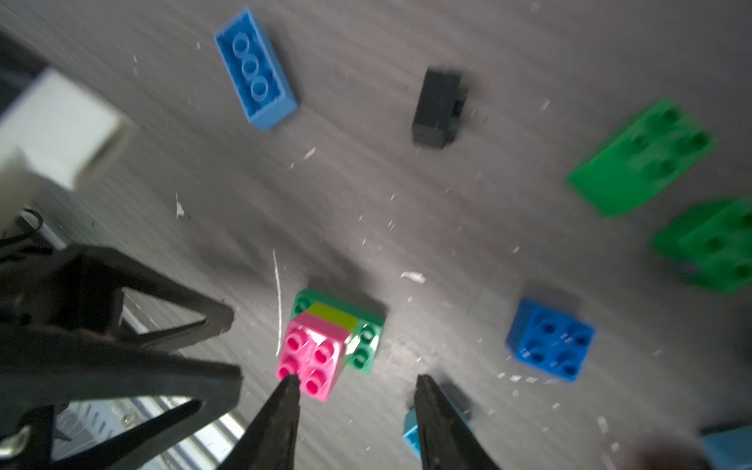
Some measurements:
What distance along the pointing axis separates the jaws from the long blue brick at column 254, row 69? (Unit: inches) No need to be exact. Around 6 inches forward.
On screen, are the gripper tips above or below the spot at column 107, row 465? The gripper tips appear above the spot at column 107, row 465 in the photo.
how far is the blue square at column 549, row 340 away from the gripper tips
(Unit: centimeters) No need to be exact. approx 11 centimeters
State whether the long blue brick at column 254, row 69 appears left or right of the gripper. Left, judging by the image.
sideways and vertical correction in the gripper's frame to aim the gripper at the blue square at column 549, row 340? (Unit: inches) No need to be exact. Move the gripper 4 inches right and 1 inch down.
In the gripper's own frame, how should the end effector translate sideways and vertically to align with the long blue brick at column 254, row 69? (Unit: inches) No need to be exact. Move 3 inches left and 4 inches up.
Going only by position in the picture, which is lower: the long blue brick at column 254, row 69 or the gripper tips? In the picture, the gripper tips appear lower than the long blue brick at column 254, row 69.
